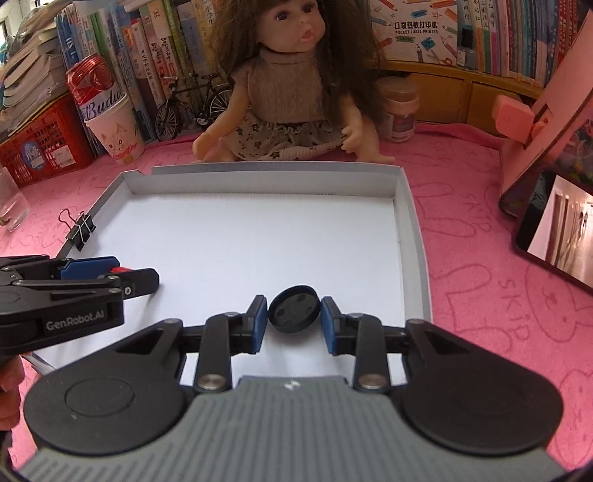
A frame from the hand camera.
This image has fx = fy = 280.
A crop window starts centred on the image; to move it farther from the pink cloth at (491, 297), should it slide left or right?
left

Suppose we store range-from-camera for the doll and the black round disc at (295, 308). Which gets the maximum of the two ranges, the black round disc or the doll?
the doll

